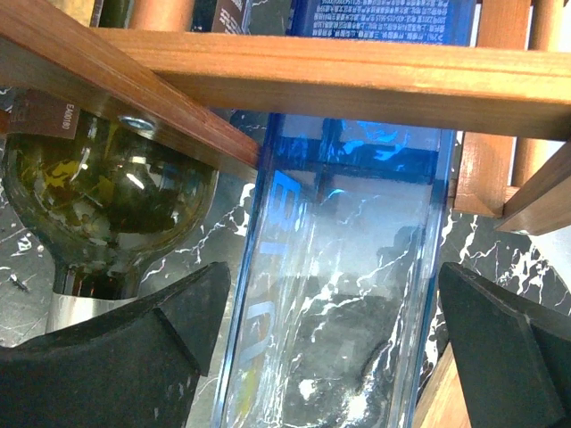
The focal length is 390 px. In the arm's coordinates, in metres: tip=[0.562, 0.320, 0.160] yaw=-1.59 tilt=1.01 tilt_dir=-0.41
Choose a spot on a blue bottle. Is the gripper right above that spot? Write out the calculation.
Blue bottle: at (333, 311)
Going straight down, the gripper lands at: (333, 267)
Offset right in the image ≈ -0.013 m
Offset up in the image ≈ -0.012 m
Image right, in the arm's axes = (cos(yaw), sin(yaw)) = (cos(-1.59), sin(-1.59)) = (-0.019, -1.000)
Image up, in the arm's axes = (-sin(yaw), cos(yaw)) = (1.000, -0.019)
Move = offset right · image right + offset up · image up = -0.013 · (-0.019, -1.000) + (-0.012) · (1.000, -0.019) = (-0.012, 0.013) m
Target = tip + move = (0.562, 0.320) + (-0.012, 0.013) = (0.550, 0.333) m
Length of the move = √((-0.012)² + 0.013²) = 0.018 m
Lined up (within 0.02 m)? 0.018 < 0.02, so yes
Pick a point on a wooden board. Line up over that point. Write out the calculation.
Wooden board: at (477, 89)
Going straight down, the gripper lands at: (333, 267)
Offset right in the image ≈ -0.022 m, after correcting for the viewing angle (in raw pixels, the point is right of the landing spot)
Offset up in the image ≈ 0.039 m
Image right, in the arm's axes = (cos(yaw), sin(yaw)) = (cos(-1.59), sin(-1.59)) = (-0.019, -1.000)
Image up, in the arm's axes = (-sin(yaw), cos(yaw)) = (1.000, -0.019)
Move = offset right · image right + offset up · image up = -0.022 · (-0.019, -1.000) + 0.039 · (1.000, -0.019) = (0.039, 0.021) m
Target = tip + move = (0.562, 0.320) + (0.039, 0.021) = (0.601, 0.341) m
Length of the move = √(0.039² + 0.021²) = 0.044 m
Lined up to begin with (within 0.02 m)? 0.044 ≥ 0.02, so no
